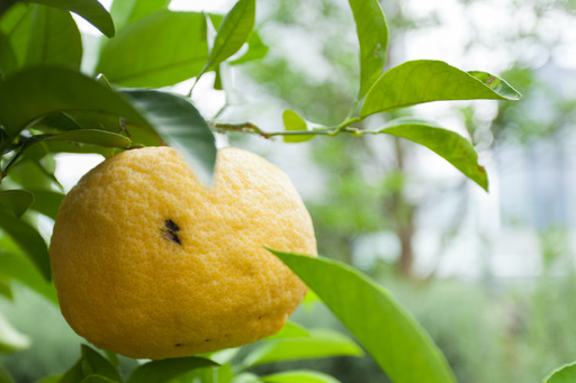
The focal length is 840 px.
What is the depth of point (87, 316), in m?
0.322
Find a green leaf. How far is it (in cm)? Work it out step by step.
Location: (432, 87)
Edge pixels: (368, 92), (519, 93)
Span in pixels = sqrt((519 - 368)^2 + (93 - 92)^2) = 151 px
True span: about 6.0 cm
Distance from the camera = focal length * true span / span in pixels = 840 * 6.0 / 151 = 33.4 cm
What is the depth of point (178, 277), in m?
0.312
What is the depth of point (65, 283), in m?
0.322
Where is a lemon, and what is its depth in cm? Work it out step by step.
Location: (178, 253)
Edge pixels: (52, 268), (313, 237)
Span in pixels = sqrt((313 - 52)^2 + (268 - 237)^2) = 263 px
True span: about 10.0 cm
Distance from the camera = focal length * true span / span in pixels = 840 * 10.0 / 263 = 31.9 cm
